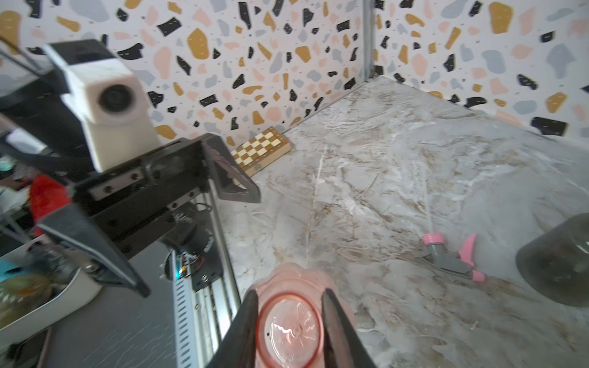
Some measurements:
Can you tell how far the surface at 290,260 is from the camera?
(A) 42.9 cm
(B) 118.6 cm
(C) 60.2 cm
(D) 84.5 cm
(A)
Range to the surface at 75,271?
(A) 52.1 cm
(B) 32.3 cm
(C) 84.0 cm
(A)
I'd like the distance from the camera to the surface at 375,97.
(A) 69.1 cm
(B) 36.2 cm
(A)
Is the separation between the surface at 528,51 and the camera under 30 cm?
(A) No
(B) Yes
(A)
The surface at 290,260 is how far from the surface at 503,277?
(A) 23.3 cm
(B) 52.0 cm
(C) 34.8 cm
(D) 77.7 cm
(C)
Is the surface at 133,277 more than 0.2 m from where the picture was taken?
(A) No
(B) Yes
(A)
